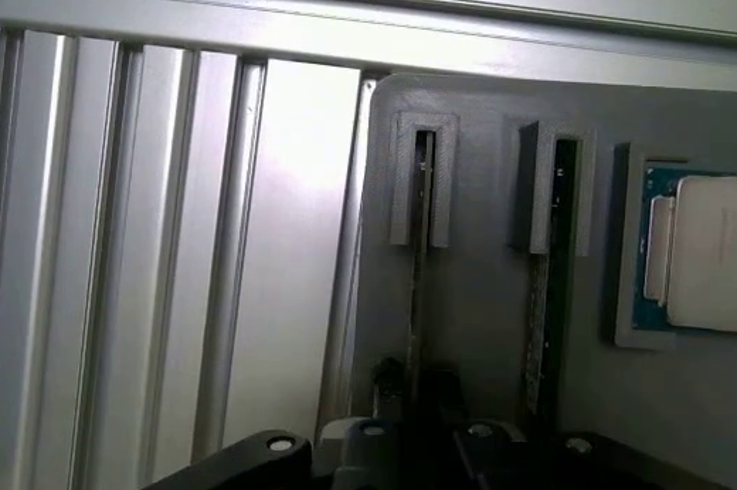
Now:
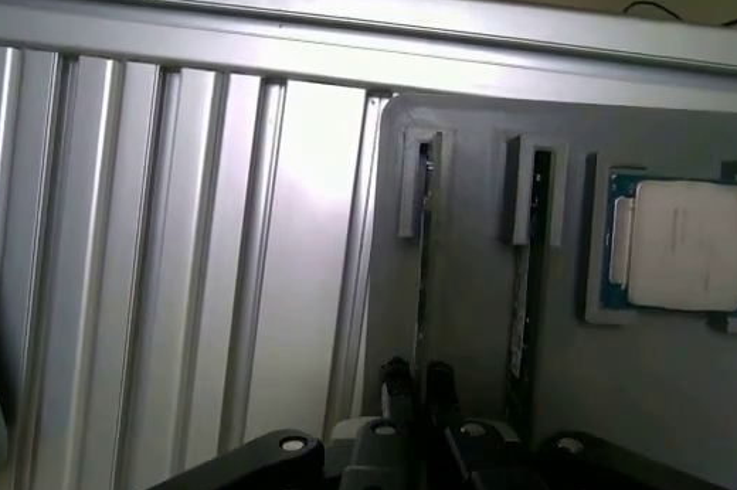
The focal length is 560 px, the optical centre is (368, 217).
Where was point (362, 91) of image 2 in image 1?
[356, 71]
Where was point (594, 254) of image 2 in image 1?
[627, 263]
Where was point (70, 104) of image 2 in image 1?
[17, 86]
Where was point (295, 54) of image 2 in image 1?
[278, 29]
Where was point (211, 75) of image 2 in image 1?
[179, 53]
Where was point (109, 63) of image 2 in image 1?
[60, 39]
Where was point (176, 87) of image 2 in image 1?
[139, 67]
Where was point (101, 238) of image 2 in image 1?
[53, 241]
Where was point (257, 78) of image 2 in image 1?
[232, 57]
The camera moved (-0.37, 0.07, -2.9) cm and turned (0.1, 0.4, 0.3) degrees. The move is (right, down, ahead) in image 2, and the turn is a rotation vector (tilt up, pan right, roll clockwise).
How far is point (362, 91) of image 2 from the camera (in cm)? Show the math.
Match in image 1: (356, 71)
Lens distortion: small
Corrected for the turn = (356, 71) rotated by (-0.1, -0.4, -0.3) degrees = (351, 72)
Shift in y = 72 - 91 = -19 px
Pixels from centre = 72 - 217 = -145 px
Depth = (focal length * move down - pixels from centre * move ahead) / shift = (560 * 0.07 - (-145) * (-2.9)) / (-19) = (39.2 - 420.5) / (-19) = -381.3 / (-19) = 20.1 cm
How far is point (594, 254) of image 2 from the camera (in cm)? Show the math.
Match in image 1: (627, 263)
Lens distortion: small
Corrected for the turn = (627, 263) rotated by (-0.1, -0.4, -0.3) degrees = (623, 262)
Shift in x = 623 - 594 = 29 px
Pixels from centre = 623 - 368 = 255 px
Depth = (focal length * move right - pixels from centre * move ahead) / shift = (560 * (-0.37) - 255 * (-2.9)) / 29 = (-207.2 - (-739.5)) / 29 = 532.3 / 29 = 18.4 cm
